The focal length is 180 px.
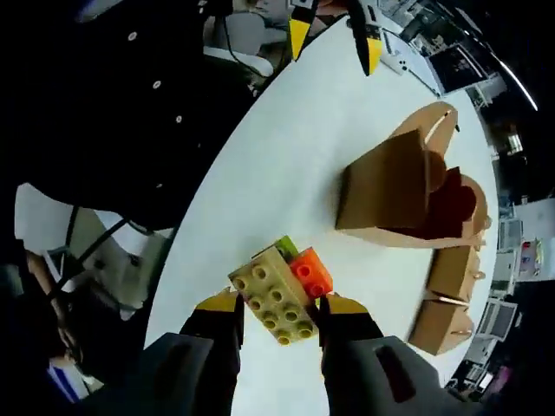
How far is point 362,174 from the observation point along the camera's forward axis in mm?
200

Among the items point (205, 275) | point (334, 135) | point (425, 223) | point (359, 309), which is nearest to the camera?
point (359, 309)

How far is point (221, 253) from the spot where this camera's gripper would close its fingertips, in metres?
0.10

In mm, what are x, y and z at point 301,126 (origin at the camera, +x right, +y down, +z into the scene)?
(27, -115, 237)

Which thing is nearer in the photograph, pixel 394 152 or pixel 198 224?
pixel 394 152

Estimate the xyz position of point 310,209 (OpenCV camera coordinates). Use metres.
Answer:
(0.036, 0.000, 0.222)

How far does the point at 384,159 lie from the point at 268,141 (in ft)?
0.47

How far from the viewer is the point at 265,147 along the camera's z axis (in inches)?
8.75

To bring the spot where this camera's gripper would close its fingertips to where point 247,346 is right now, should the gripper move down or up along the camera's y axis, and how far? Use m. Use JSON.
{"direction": "down", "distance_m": 0.118}

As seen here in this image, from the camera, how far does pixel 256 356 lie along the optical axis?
18.0 cm

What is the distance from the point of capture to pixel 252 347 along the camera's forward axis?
0.18 m

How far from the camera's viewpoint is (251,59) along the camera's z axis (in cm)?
38.6

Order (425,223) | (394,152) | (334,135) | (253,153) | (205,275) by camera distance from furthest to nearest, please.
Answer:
(334,135) → (253,153) → (205,275) → (394,152) → (425,223)

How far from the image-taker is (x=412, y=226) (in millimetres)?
113

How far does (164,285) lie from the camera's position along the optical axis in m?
0.17

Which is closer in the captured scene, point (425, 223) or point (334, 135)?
point (425, 223)

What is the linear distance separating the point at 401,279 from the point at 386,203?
0.18 m

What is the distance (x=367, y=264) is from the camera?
22.6 centimetres

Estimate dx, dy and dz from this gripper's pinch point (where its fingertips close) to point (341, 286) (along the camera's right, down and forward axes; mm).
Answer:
(66, 45, 87)

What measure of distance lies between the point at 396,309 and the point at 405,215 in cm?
21.5

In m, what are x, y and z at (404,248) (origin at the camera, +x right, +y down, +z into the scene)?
(0.199, 0.063, 0.244)

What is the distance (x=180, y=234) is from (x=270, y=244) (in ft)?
0.35

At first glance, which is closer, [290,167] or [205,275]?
[205,275]

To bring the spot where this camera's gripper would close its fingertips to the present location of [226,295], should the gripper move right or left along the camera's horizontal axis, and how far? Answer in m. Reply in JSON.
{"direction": "left", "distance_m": 0.045}

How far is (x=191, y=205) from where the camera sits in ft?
0.64

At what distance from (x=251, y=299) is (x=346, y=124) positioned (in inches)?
10.73

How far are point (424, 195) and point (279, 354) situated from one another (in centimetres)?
24.3
